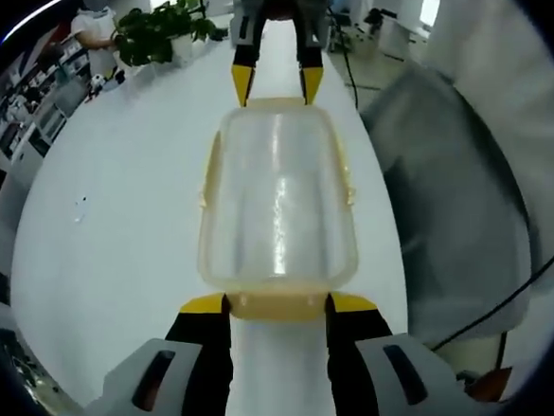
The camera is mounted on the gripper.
Q1. Could you tell me how far apart the spot at pixel <282, 29> and the white table @ <109, 248> really are? No need to be exact.
A1. 1075 mm.

Q2. I want to know how far the spot at pixel <222, 37> is from the spot at pixel <160, 181>. No need to be exact.
A2. 770 mm.

Q3. Camera-wise, the spot at pixel <188, 95> or the white table @ <109, 248>, which is closer?
A3. The white table @ <109, 248>.

